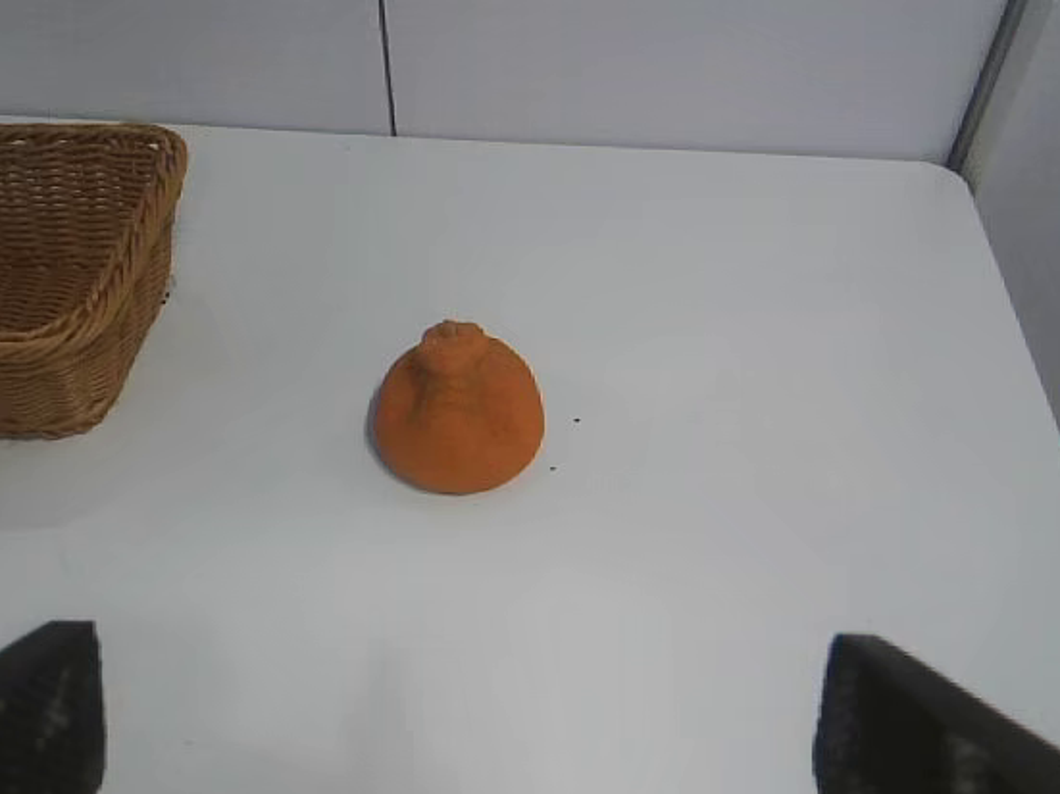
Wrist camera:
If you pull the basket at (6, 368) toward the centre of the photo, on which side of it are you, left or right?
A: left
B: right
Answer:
B
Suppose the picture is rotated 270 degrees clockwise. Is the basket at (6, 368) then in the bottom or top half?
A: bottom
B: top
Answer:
A
